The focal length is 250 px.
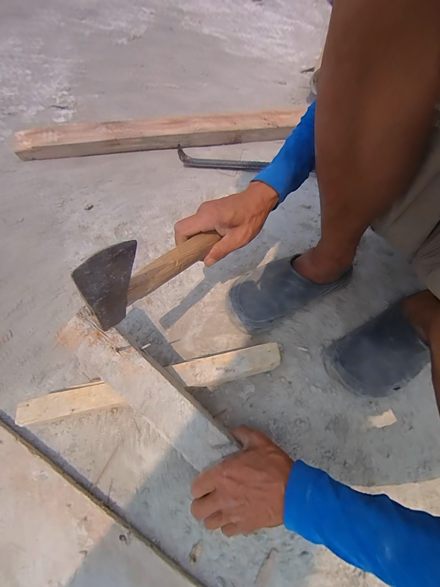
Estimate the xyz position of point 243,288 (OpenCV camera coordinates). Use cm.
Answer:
(4.3, -0.9, 45.5)

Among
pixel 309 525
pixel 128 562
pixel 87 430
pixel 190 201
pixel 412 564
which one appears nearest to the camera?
pixel 412 564

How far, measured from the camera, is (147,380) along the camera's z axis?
1.078 ft

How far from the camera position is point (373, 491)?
0.378 m

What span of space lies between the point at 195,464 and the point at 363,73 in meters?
0.422

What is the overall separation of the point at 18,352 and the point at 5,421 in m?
0.106

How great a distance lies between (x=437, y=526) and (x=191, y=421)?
0.830ft

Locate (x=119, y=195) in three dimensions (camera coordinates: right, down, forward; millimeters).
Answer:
(-234, -228, 585)

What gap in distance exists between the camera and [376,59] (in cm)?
15.4

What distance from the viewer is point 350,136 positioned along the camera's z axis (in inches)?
8.13

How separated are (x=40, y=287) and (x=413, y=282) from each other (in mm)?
749

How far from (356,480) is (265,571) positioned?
0.575ft

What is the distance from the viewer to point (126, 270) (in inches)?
9.29

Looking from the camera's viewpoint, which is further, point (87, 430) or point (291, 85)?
point (291, 85)

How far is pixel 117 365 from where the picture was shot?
12.83 inches

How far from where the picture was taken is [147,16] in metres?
0.946

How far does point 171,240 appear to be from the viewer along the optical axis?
1.786ft

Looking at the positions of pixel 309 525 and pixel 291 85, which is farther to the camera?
pixel 291 85

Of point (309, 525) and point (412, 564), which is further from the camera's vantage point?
point (309, 525)

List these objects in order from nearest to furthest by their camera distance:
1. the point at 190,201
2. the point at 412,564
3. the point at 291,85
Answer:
the point at 412,564 < the point at 190,201 < the point at 291,85

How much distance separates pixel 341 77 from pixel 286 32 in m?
1.127

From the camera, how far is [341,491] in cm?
25.9

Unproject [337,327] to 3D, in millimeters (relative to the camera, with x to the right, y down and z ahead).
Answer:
(225, 65, 480)
